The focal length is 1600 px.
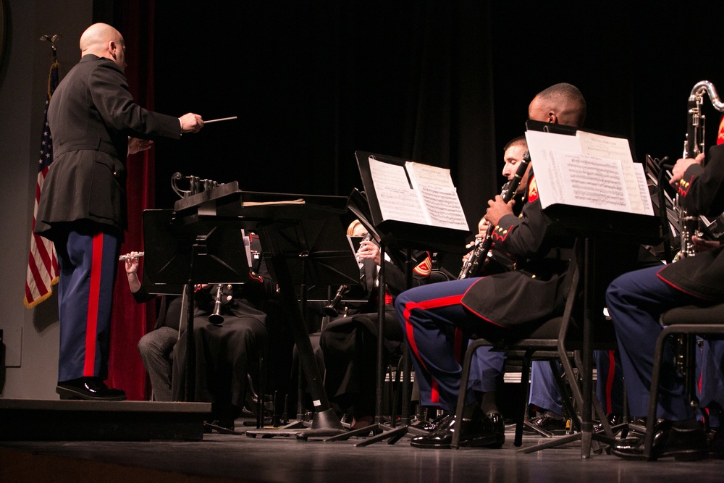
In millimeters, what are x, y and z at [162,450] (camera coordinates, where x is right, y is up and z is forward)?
(-625, -656, 5008)

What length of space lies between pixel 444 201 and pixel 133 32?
6538mm

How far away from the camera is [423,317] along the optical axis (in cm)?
591

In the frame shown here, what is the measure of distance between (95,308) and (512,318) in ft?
7.15

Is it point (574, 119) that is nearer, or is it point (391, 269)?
point (574, 119)

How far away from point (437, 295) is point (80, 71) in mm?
2394

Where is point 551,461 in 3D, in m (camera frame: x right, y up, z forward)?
(0.53, -0.62, 4.47)

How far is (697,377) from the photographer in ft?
27.1

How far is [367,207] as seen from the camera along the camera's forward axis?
7.17 meters

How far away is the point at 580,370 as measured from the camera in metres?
5.10

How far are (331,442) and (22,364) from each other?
19.0 feet

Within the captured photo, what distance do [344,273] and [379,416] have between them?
159 centimetres

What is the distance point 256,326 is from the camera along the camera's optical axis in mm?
9086

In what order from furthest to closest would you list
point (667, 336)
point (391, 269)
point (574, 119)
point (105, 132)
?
point (391, 269) > point (105, 132) > point (574, 119) > point (667, 336)

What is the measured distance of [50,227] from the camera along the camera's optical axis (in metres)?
7.04

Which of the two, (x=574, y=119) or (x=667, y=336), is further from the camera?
(x=574, y=119)

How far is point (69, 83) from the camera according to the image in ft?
23.7

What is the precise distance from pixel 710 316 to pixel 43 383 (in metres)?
7.96

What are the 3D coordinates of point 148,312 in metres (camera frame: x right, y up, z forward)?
(-1.68, -0.56, 12.55)

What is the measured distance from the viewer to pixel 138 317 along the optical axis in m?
12.3

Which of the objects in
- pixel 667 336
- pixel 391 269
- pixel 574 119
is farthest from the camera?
pixel 391 269

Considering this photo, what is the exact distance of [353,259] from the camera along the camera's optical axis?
7.88 meters

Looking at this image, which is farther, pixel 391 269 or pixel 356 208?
pixel 391 269
